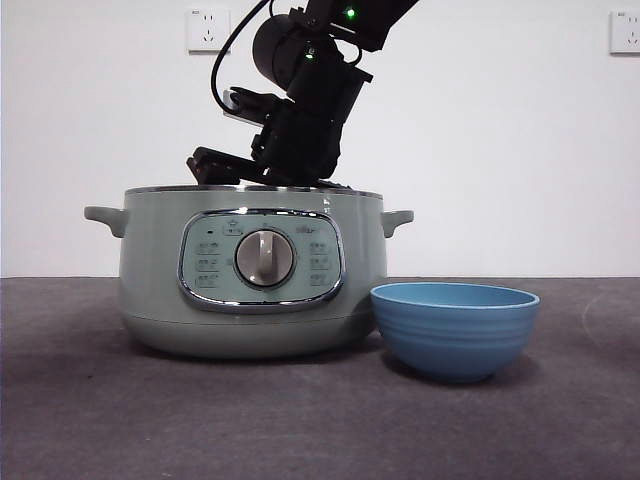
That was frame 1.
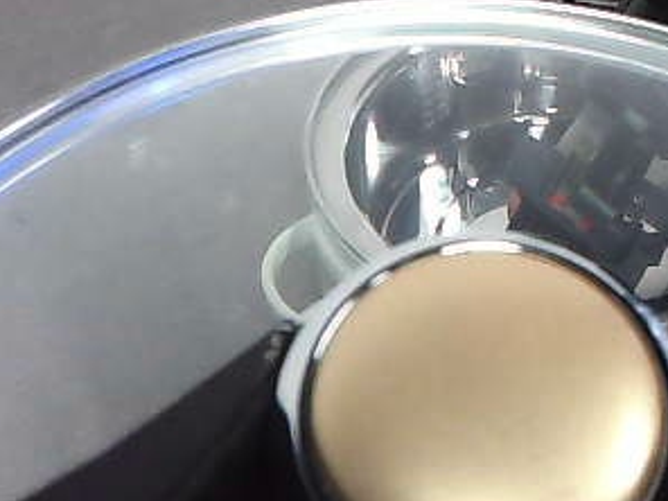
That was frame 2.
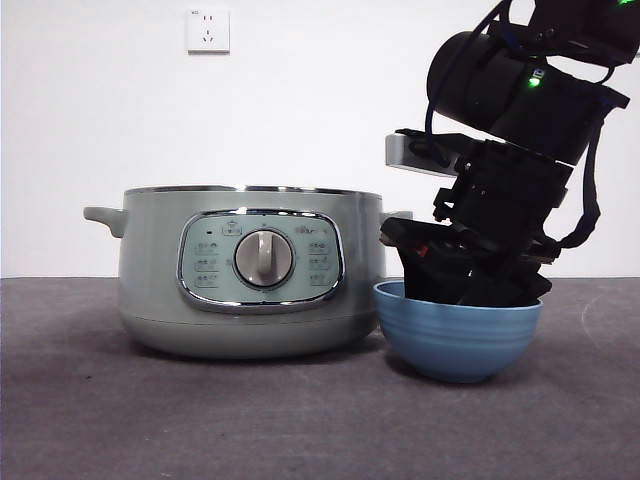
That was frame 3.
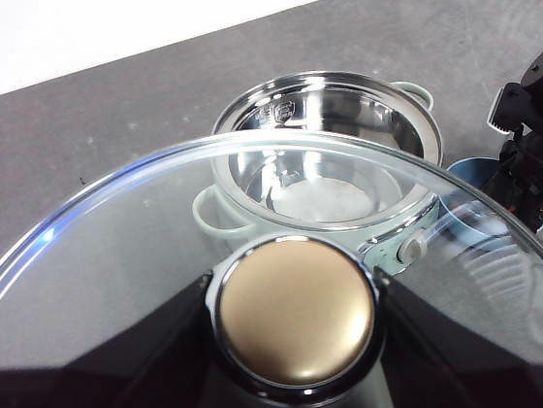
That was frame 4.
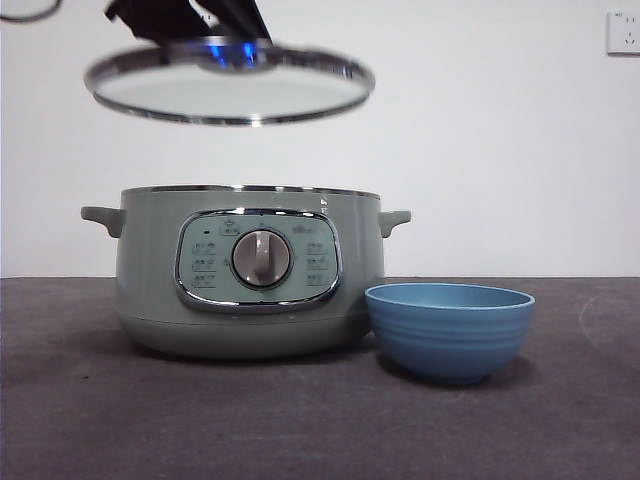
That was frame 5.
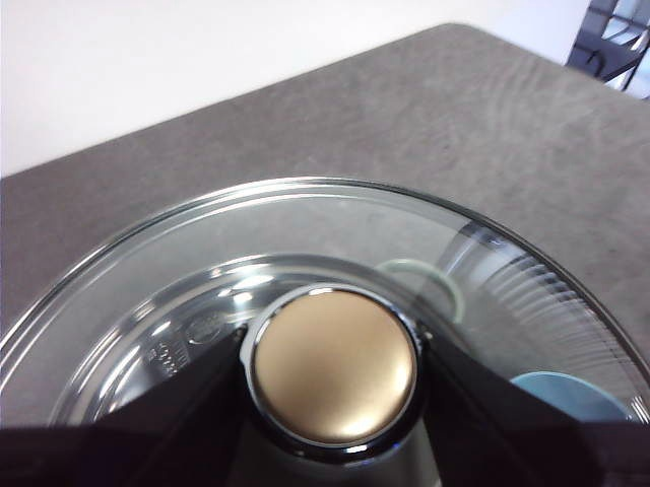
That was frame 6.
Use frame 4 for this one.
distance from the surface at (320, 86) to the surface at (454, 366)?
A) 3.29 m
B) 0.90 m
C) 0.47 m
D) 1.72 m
C) 0.47 m
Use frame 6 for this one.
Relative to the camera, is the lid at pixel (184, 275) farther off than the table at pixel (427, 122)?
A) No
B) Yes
A) No
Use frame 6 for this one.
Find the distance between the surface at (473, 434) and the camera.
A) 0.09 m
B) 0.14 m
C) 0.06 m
A) 0.09 m
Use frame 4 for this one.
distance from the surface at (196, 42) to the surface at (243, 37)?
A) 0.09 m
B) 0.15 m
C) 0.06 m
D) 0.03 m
A) 0.09 m
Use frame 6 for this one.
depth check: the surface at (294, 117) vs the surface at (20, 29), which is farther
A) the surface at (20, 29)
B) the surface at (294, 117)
B) the surface at (294, 117)
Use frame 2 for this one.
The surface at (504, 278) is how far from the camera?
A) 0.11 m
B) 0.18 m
A) 0.11 m
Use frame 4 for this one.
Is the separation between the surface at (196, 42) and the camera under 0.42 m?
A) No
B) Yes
A) No
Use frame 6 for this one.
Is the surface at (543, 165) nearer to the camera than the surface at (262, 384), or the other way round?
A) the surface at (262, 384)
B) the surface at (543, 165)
A) the surface at (262, 384)
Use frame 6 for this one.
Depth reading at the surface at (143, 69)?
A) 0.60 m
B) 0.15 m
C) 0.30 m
A) 0.60 m
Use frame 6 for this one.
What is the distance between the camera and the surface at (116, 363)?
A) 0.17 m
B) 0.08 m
A) 0.17 m
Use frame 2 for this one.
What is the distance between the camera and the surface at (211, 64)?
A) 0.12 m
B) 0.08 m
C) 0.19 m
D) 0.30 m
C) 0.19 m
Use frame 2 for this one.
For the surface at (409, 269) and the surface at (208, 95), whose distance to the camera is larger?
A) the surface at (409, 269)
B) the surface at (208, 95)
B) the surface at (208, 95)
